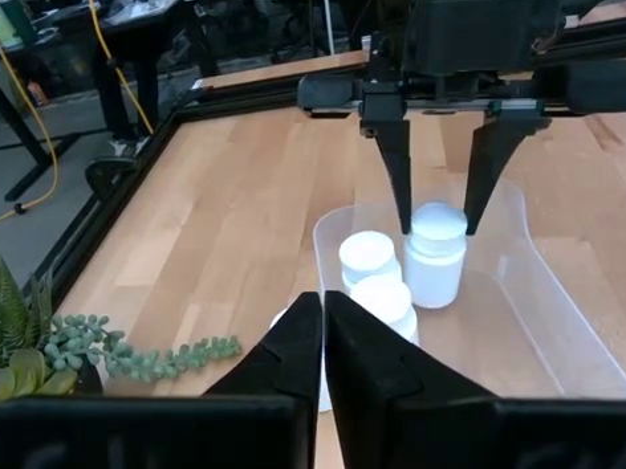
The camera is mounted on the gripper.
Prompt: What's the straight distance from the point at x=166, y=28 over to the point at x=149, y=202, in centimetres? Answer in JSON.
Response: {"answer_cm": 168.4}

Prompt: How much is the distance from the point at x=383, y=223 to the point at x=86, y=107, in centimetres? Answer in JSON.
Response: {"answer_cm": 358.4}

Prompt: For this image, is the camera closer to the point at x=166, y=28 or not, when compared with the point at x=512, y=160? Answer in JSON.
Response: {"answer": false}

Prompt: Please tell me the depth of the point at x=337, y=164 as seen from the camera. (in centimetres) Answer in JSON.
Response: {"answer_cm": 50.2}

